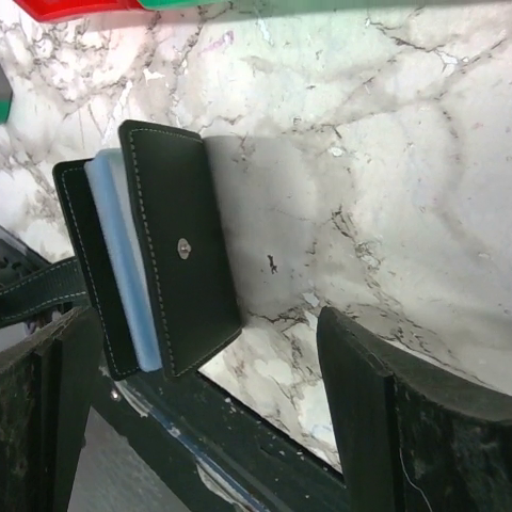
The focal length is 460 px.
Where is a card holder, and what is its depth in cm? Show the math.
Position in the image: (172, 232)
Opposite edges: (119, 130), (190, 371)
Size in pixels = sqrt((190 - 119)^2 + (371 - 130)^2) = 251 px
Physical size ≈ 10.1 cm
Distance = focal length * physical size / size in pixels = 460 * 10.1 / 251 = 18.5 cm
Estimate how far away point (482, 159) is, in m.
0.143
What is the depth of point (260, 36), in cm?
19.6
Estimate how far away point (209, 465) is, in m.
0.311
